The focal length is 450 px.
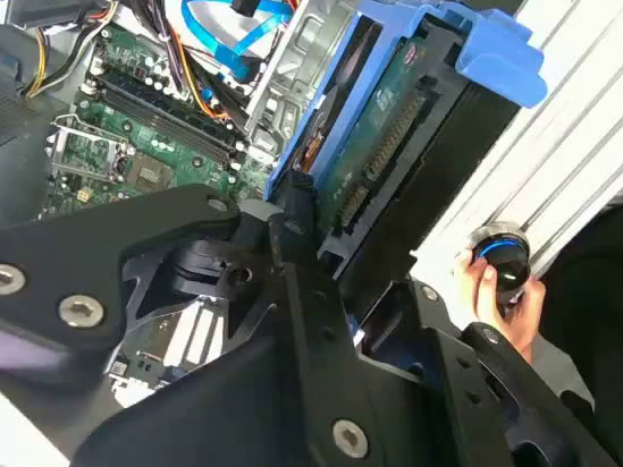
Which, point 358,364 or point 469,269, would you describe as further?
point 469,269

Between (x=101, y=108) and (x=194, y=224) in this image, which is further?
(x=101, y=108)

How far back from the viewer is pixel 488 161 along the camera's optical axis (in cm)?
48.4

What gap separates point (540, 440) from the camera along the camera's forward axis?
0.09 m

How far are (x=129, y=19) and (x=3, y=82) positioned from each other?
13.8 centimetres

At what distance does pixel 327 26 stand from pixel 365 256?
201mm

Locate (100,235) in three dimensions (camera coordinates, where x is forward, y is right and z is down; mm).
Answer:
(80, -38, 0)

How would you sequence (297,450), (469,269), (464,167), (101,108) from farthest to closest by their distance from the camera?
1. (469,269)
2. (101,108)
3. (464,167)
4. (297,450)

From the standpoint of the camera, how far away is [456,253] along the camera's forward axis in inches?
21.19

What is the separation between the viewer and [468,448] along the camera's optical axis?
6.9 centimetres

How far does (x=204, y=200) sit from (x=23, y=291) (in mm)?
49

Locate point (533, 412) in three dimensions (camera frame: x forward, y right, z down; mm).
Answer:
(95, 48, 38)

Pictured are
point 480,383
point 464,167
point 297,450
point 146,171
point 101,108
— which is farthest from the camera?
point 146,171

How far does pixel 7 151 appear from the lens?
361 millimetres

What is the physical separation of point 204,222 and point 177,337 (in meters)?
0.46

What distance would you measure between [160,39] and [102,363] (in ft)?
1.15

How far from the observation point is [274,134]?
37.9 centimetres

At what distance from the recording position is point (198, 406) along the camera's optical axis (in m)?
0.06

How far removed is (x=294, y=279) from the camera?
0.299 feet

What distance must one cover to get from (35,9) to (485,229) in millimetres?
462

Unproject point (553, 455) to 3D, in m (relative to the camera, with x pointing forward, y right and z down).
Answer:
(0.089, 0.049, 0.045)

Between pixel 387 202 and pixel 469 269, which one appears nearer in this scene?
pixel 387 202

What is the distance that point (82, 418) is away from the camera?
0.200ft
